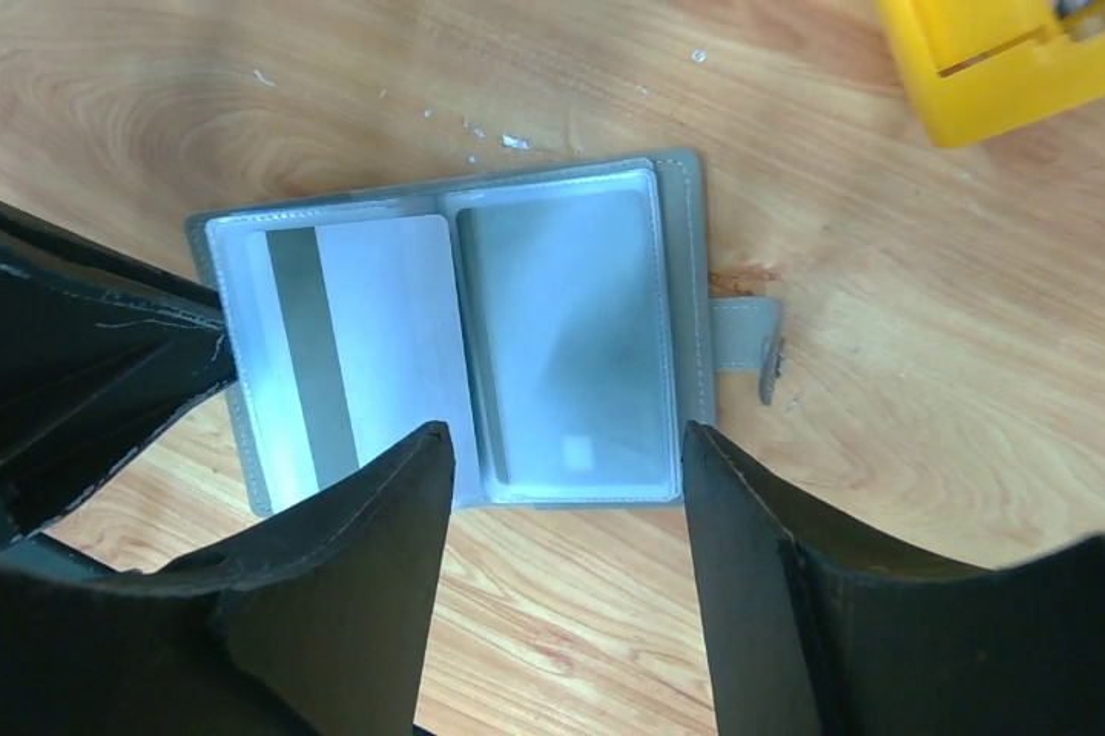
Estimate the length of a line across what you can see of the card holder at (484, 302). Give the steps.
True size ≈ 15.6 cm
Edge pixels: (240, 383), (779, 312)
Size in pixels = √((779 − 240)² + (383 − 312)²) = 544 px
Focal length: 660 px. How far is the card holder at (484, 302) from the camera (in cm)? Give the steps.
Depth = focal length × true size ÷ size in pixels = 660 × 15.6 ÷ 544 = 18.9 cm
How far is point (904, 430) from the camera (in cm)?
18.6
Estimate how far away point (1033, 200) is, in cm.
16.5
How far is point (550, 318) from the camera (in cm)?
18.8
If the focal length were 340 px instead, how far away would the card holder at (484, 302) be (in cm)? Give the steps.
Depth = focal length × true size ÷ size in pixels = 340 × 15.6 ÷ 544 = 9.8 cm
